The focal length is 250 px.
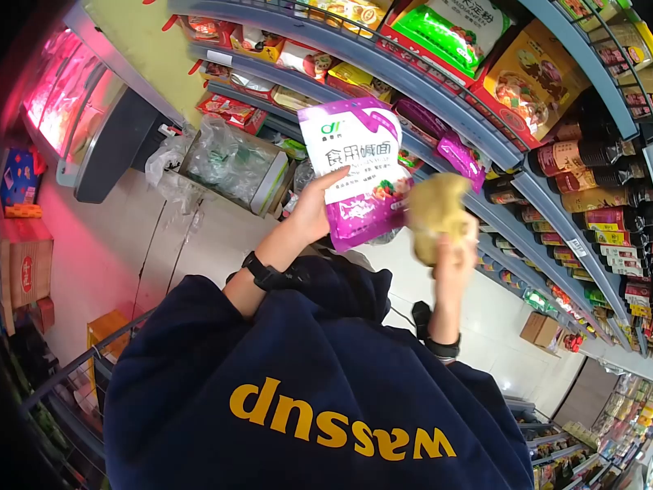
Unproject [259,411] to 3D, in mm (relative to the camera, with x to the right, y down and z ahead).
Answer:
(-60, 130, 164)

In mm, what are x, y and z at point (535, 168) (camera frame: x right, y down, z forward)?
(398, -158, 348)

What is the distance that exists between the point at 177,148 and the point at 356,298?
110.1 centimetres

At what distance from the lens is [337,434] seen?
16.3cm

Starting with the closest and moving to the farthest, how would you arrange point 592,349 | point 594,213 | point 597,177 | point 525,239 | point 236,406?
1. point 236,406
2. point 597,177
3. point 594,213
4. point 525,239
5. point 592,349

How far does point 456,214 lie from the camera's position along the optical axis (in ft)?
0.858

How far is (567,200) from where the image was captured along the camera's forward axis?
13.99 inches

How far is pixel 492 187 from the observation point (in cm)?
59.6

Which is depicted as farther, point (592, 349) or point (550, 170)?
point (592, 349)

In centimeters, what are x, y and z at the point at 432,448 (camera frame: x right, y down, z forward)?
(8.8, 18.8, 15.8)

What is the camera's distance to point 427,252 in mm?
270

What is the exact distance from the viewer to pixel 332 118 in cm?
32.3

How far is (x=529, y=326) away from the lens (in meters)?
1.464

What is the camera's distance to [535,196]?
1.278 feet

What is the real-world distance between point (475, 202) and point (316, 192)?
0.557m

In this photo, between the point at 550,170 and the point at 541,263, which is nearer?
the point at 550,170

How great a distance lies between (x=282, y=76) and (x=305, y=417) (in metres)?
0.678

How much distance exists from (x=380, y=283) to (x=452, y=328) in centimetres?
26.1

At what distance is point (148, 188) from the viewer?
3.920 feet

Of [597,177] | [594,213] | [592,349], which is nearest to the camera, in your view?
[597,177]

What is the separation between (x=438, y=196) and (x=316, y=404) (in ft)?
0.827

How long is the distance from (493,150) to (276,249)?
419mm

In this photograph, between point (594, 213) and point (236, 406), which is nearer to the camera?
point (236, 406)
